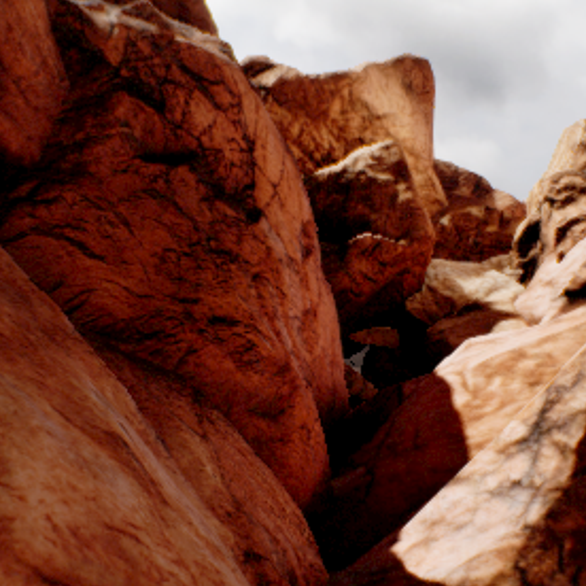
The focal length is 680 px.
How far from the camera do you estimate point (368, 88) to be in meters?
56.2

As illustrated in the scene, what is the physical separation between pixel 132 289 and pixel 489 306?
3178 centimetres

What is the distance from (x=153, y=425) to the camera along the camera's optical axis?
10576mm

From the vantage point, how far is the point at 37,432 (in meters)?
6.33

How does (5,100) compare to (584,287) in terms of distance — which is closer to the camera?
(5,100)

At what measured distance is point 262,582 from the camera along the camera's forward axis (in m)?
8.93

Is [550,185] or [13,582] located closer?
[13,582]

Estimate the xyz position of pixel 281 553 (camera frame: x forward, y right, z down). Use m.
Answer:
(10.70, -0.17, 4.21)

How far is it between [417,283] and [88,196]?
33.0 m

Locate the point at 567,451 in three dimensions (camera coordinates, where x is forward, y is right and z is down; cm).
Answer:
(1275, 533, 309)

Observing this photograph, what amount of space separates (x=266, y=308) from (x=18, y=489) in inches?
501

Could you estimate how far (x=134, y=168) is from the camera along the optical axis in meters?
18.7

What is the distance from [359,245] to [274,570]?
31.3m

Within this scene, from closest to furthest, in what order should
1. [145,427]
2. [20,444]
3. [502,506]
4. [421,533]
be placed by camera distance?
1. [20,444]
2. [145,427]
3. [502,506]
4. [421,533]

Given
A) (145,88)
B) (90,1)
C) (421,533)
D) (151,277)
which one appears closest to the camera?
(421,533)

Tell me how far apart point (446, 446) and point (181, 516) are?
37.6 ft

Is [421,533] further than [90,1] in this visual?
No

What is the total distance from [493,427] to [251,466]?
769 cm

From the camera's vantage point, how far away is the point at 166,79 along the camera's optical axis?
20937mm

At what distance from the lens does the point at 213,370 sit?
46.3 ft

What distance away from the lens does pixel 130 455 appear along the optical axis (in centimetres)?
774

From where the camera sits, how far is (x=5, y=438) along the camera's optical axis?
19.3 feet

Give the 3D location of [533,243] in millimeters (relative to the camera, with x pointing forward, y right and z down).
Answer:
(46928, 16861, -3340)
